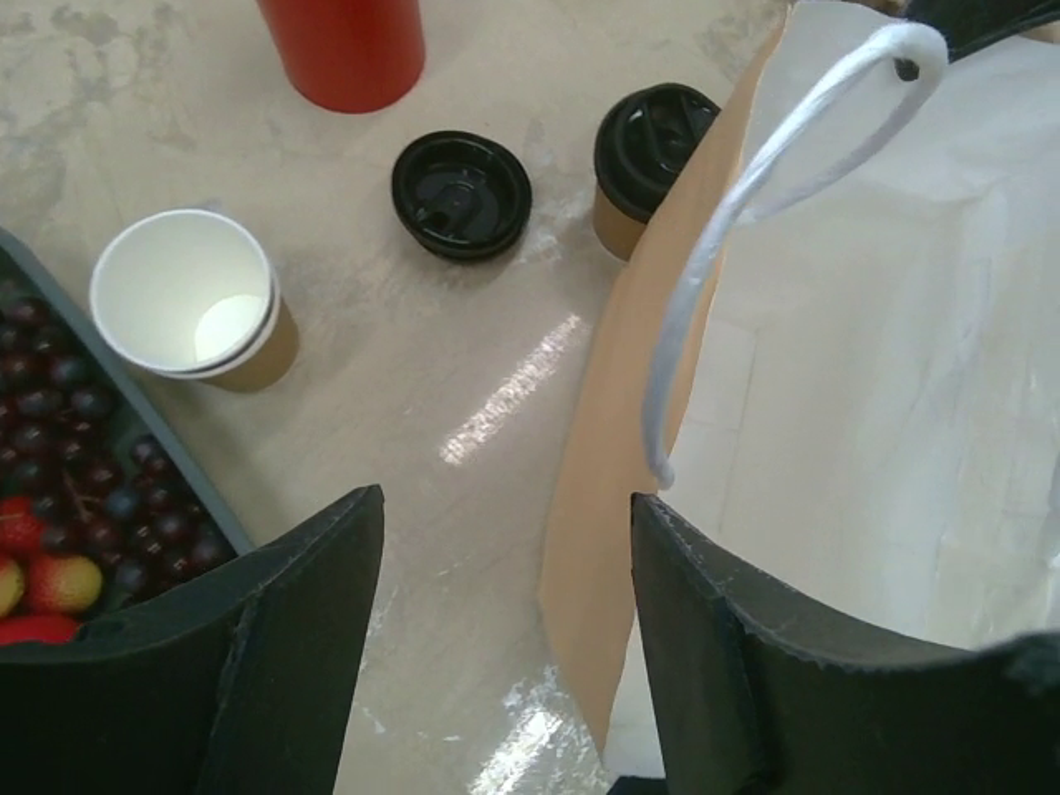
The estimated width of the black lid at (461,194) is 9.1 cm.
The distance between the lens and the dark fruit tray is 38.4 cm.
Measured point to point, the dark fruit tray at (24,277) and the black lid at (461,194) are 27.0 cm apart.
